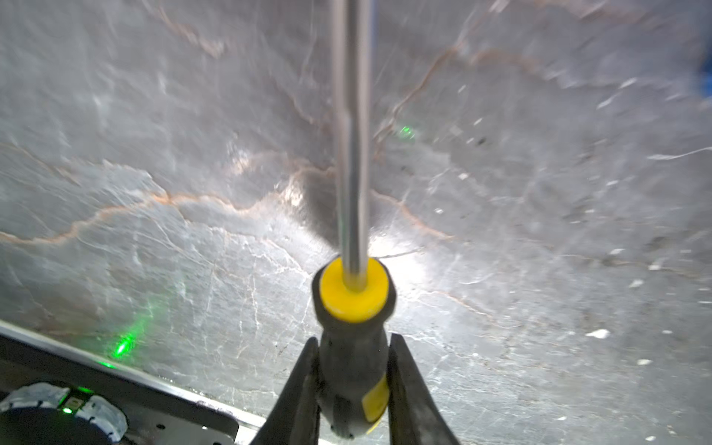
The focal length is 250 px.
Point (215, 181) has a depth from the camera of 113 millimeters.
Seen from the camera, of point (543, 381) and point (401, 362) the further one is point (543, 381).
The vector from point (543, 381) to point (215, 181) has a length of 241 millimeters.
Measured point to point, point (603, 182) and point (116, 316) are 265 millimeters apart.
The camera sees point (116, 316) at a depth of 143 millimeters.
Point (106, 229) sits 121 millimeters from the camera.
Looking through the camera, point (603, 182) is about 118 millimeters away.
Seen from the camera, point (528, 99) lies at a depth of 103 millimeters.
